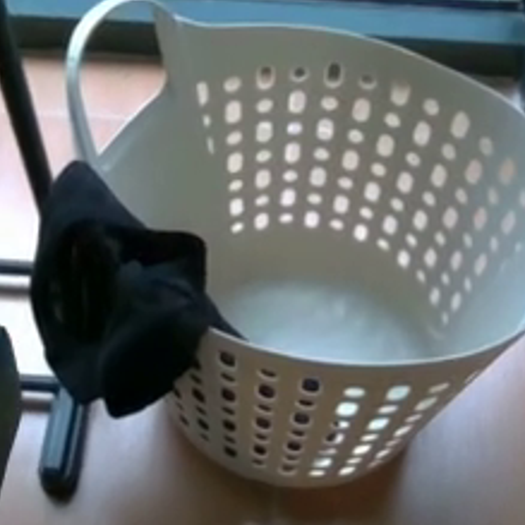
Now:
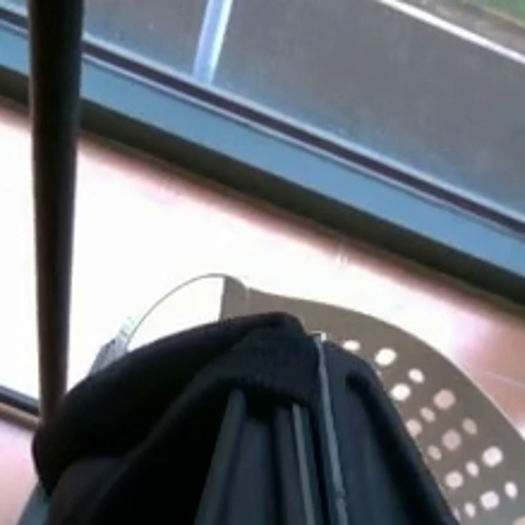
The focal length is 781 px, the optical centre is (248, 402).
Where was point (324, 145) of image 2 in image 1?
out of view
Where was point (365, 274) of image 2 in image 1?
hidden
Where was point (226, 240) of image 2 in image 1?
hidden
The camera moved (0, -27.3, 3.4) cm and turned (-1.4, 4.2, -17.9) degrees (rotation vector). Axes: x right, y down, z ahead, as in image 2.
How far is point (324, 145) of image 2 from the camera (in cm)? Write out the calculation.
Match in image 1: out of view, so can't triangulate
Depth by eye ≈ 114.0 cm
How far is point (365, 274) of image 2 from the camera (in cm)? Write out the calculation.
Match in image 1: hidden, so can't triangulate
Depth by eye ≈ 116.5 cm
